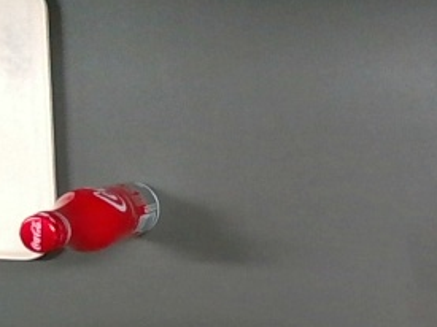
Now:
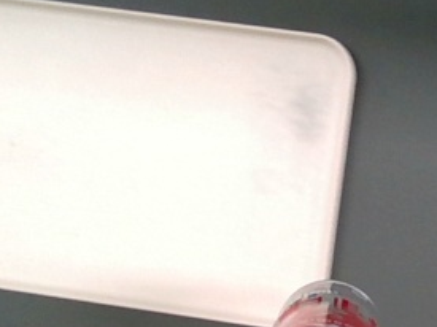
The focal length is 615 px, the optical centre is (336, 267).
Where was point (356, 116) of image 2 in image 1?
[60, 46]
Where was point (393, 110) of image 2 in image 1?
[93, 37]
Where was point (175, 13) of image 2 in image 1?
out of view
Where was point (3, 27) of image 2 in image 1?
out of view
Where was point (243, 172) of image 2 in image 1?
out of view
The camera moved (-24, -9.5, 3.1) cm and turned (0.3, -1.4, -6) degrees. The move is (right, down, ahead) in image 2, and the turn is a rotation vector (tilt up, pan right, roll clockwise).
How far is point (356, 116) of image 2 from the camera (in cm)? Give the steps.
In image 1: (60, 46)
Lens distortion: small
Without the rotation = (60, 46) rotated by (-0.3, 1.4, 6) degrees = (102, 25)
Parallax in x = 102 - 356 = -254 px
Pixels from centre = 102 - 336 = -234 px
Depth = (focal length × move right - pixels from centre × move ahead) / parallax = (615 × (-24) - (-234) × 3.1) / (-254) = (-14760 - (-725.4)) / (-254) = -14034.6 / (-254) = 55.3 cm
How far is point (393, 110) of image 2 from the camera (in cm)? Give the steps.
In image 1: (93, 37)
Lens distortion: small
Without the rotation = (93, 37) rotated by (-0.3, 1.4, 6) degrees = (135, 20)
Parallax in x = 135 - 393 = -258 px
Pixels from centre = 135 - 336 = -201 px
Depth = (focal length × move right - pixels from centre × move ahead) / parallax = (615 × (-24) - (-201) × 3.1) / (-258) = (-14760 - (-623.1)) / (-258) = -14136.9 / (-258) = 54.8 cm
